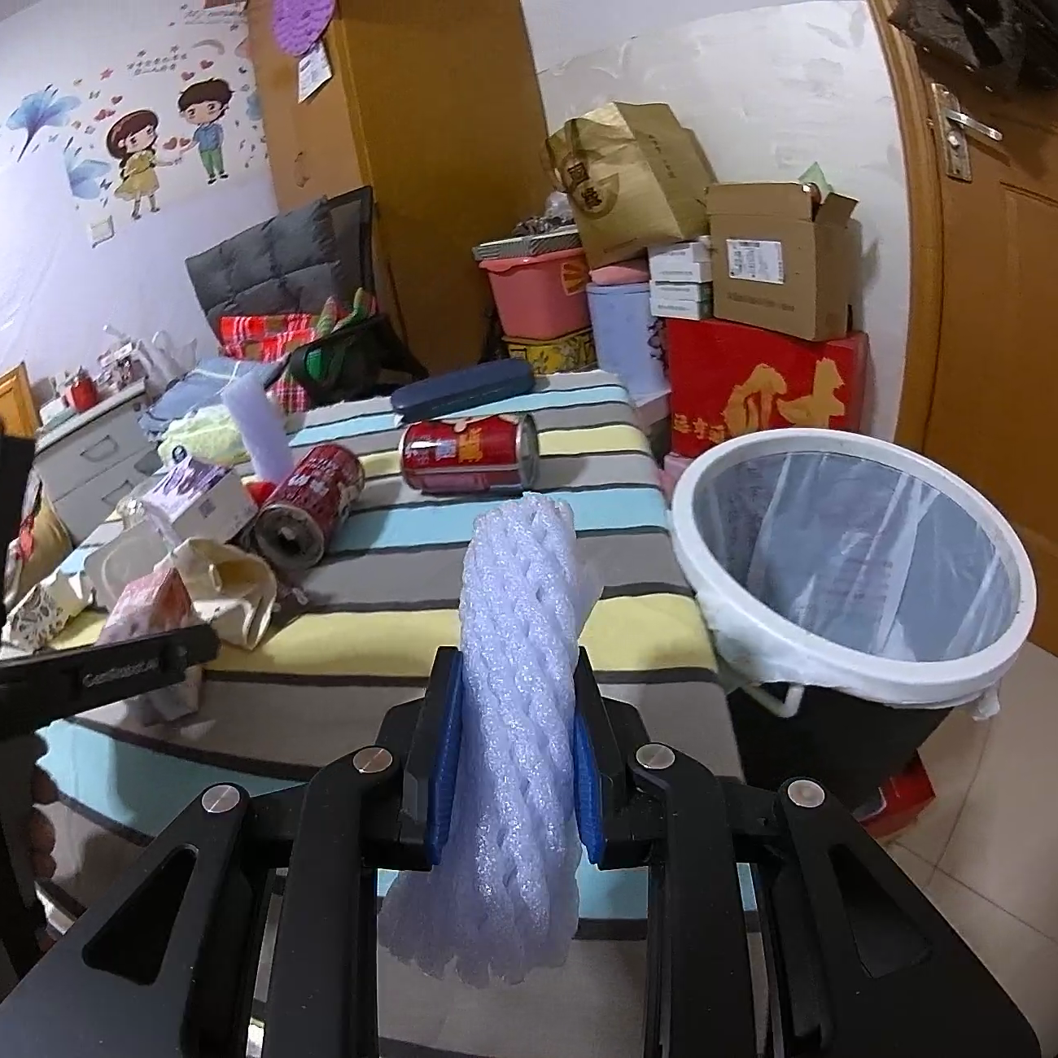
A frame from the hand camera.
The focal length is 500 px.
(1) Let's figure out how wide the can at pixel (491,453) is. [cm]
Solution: approximately 4.5 centimeters
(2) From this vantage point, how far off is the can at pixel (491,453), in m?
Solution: approximately 0.297 meters
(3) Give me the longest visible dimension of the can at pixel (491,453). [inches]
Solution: approximately 3.4 inches
